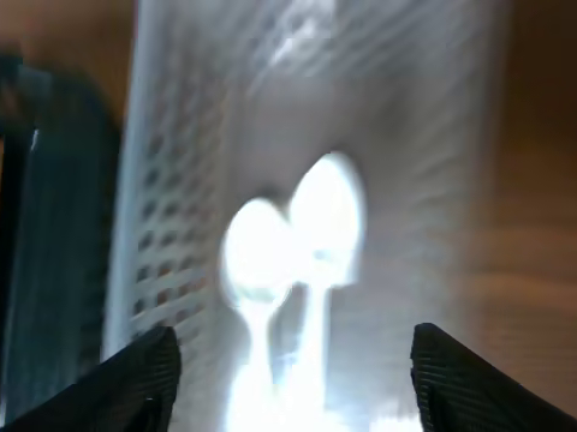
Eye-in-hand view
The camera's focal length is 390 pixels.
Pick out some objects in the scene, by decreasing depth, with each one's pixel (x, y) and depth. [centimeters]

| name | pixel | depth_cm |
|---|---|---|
| gray plastic basket | [231, 102] | 22.8 |
| white plastic spoon | [260, 265] | 22.4 |
| white plastic spoon | [327, 207] | 22.0 |

